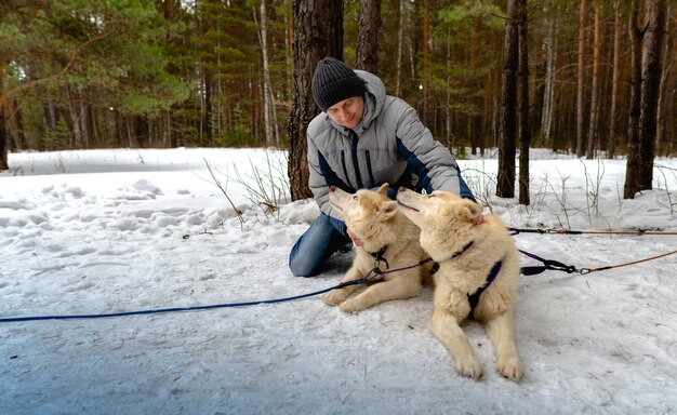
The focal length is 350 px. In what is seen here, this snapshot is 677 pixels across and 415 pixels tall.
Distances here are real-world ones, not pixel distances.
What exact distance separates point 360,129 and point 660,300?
7.67 feet

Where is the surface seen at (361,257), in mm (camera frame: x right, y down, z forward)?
(183, 395, 2736)

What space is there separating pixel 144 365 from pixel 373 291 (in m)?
1.38

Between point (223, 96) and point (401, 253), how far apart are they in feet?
70.5

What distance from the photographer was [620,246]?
3.34 metres

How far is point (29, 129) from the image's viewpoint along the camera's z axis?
31250 millimetres

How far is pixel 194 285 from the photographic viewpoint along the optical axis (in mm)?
2766

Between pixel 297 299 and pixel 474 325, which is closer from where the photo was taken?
pixel 474 325

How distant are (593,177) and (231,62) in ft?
72.6

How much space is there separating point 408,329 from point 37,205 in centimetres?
557

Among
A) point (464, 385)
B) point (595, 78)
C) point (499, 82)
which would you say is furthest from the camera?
point (499, 82)

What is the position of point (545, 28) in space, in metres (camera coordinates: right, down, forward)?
(10.67, -9.22, 17.95)

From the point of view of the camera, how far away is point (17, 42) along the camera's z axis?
8.82 metres

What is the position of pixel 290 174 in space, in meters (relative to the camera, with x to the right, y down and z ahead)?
(-0.71, -0.49, 5.13)

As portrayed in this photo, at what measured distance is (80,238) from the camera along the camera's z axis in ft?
12.6

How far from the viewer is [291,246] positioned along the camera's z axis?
382 cm

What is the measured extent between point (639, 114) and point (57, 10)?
1319cm

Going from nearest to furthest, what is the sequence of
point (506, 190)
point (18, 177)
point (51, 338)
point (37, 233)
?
point (51, 338) < point (37, 233) < point (506, 190) < point (18, 177)

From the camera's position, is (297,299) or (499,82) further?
(499,82)

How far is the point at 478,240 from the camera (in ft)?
6.81

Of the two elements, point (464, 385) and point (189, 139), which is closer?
point (464, 385)

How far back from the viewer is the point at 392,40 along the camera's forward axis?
17797 millimetres

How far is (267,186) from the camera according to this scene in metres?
6.33
